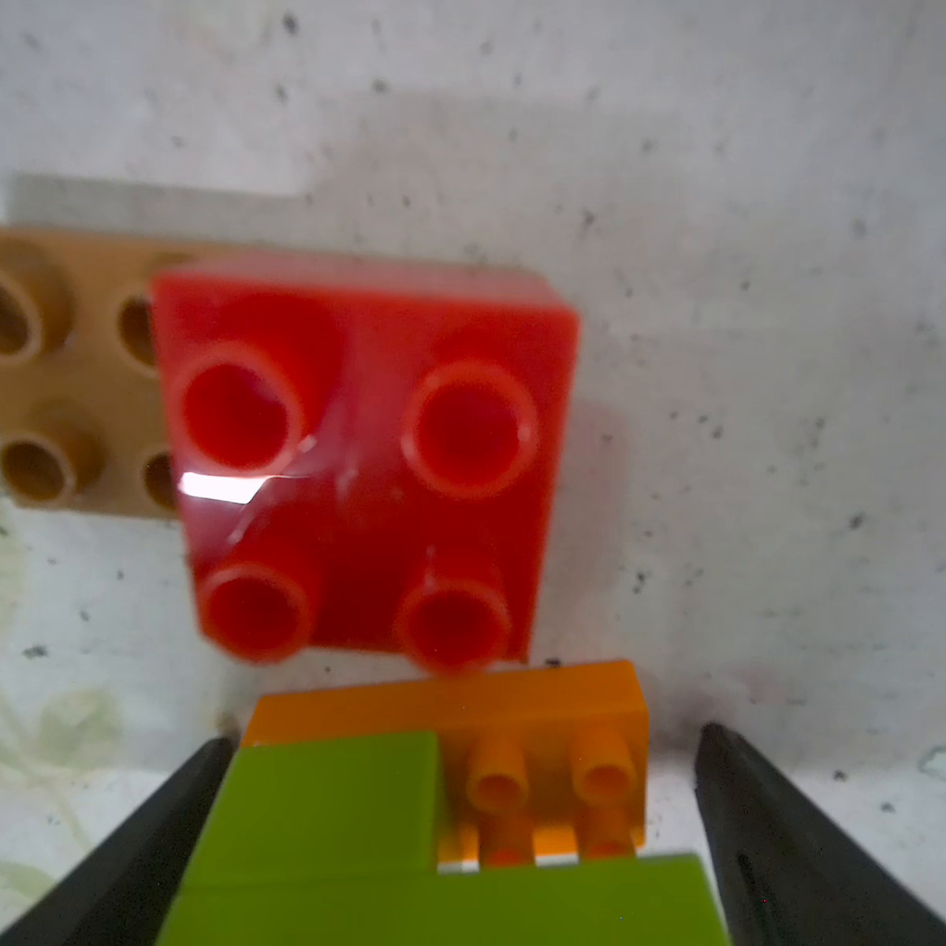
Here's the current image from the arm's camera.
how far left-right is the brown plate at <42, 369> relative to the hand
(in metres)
0.048 left
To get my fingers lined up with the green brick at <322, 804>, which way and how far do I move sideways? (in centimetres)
1.9 left
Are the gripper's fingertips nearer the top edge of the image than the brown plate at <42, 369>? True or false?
false
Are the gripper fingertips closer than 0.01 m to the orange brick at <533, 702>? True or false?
false
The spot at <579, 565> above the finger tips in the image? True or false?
true
